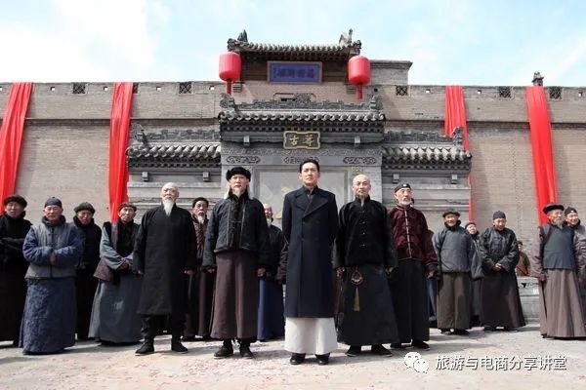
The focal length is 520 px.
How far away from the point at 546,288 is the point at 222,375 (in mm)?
4201

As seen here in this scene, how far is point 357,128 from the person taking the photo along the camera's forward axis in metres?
12.0

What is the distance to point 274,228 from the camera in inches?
263

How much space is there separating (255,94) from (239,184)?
16196mm

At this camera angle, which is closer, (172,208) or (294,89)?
(172,208)

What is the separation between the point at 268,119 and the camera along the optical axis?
38.9ft

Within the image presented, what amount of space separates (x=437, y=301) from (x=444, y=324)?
39cm

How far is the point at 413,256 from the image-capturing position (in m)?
5.11

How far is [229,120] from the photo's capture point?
11789mm

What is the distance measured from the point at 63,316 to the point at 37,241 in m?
0.82

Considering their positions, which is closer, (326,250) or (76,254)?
(326,250)

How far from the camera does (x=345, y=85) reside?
2050 centimetres

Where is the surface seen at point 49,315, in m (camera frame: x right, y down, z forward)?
(-2.41, 1.19, 5.12)

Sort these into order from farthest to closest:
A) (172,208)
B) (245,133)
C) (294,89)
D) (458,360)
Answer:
(294,89) → (245,133) → (172,208) → (458,360)

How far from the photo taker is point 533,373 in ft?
12.1

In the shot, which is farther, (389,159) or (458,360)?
(389,159)

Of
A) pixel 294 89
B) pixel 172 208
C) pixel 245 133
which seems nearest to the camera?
pixel 172 208

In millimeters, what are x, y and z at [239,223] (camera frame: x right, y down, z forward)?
(-478, 259, 4645)

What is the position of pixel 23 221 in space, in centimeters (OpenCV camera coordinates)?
(-310, 31, 596)

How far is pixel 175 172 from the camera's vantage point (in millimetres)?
12320

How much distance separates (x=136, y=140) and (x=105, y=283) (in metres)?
7.48

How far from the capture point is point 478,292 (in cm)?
765

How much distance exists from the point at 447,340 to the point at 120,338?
3543 millimetres
